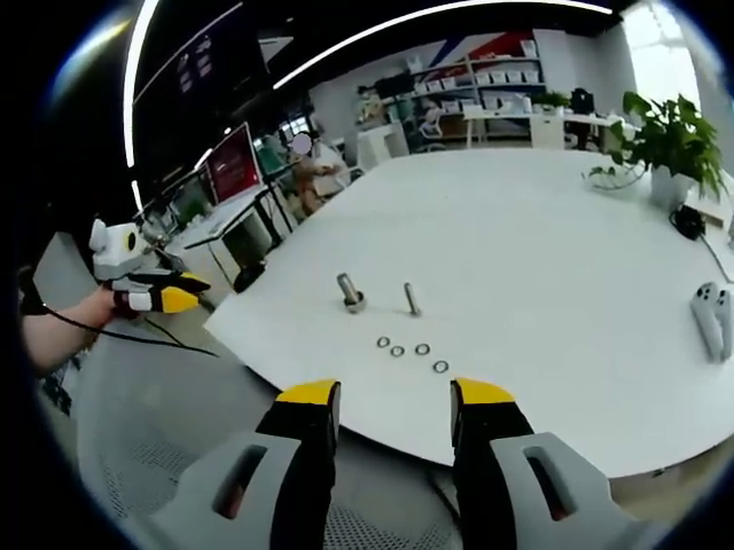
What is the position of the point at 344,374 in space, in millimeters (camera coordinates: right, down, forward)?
(-55, 134, 306)

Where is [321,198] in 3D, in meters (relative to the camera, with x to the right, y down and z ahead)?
(-0.629, -0.754, 2.258)

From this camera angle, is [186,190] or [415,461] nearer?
[415,461]

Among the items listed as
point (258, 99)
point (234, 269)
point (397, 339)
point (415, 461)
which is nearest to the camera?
point (415, 461)

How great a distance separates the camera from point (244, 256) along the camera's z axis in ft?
6.965

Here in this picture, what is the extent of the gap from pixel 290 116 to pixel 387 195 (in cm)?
485.9

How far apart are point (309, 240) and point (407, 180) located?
16.40 inches

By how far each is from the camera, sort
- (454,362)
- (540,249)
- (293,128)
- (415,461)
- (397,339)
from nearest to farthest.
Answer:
1. (415,461)
2. (454,362)
3. (397,339)
4. (540,249)
5. (293,128)

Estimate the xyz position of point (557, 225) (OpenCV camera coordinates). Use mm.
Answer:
(358, -104, 406)

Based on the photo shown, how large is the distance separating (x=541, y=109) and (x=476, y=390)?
11.799 ft

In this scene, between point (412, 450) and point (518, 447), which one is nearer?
point (518, 447)

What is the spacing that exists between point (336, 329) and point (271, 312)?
18.3 cm

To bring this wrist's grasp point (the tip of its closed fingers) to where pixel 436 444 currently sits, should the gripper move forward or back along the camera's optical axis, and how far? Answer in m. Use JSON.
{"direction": "forward", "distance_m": 0.075}

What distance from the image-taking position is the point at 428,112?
381.8 centimetres

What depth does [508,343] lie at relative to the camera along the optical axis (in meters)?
0.267

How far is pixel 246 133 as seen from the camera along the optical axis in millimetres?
596

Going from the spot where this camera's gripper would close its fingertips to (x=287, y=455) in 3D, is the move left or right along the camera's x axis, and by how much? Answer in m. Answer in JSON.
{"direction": "left", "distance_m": 0.039}

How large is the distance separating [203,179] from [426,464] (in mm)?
3453

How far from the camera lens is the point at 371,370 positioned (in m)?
0.300

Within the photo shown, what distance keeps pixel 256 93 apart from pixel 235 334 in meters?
5.115

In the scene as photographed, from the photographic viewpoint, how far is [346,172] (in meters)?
2.286

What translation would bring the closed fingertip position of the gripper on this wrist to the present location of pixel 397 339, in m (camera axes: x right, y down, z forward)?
(0.005, 0.034, 0.200)

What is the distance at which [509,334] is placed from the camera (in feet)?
0.904

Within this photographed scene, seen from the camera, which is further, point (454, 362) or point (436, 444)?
point (454, 362)

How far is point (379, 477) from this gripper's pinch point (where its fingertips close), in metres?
0.170

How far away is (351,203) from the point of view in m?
0.813

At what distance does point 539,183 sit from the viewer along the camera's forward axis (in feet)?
1.853
